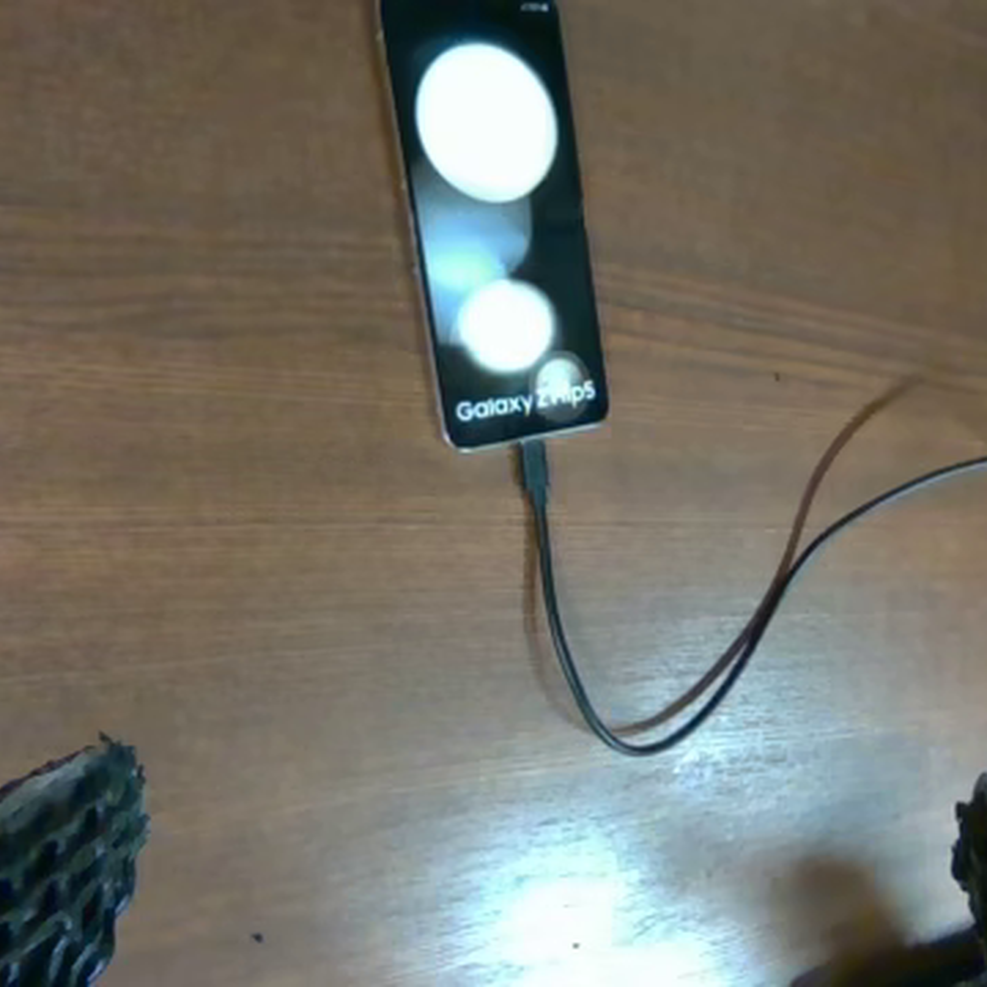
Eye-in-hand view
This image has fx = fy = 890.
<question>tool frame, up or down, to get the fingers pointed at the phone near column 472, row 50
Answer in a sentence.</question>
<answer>You'd move up.</answer>
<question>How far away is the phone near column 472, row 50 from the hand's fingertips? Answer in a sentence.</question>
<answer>It's 30.4 centimetres.</answer>
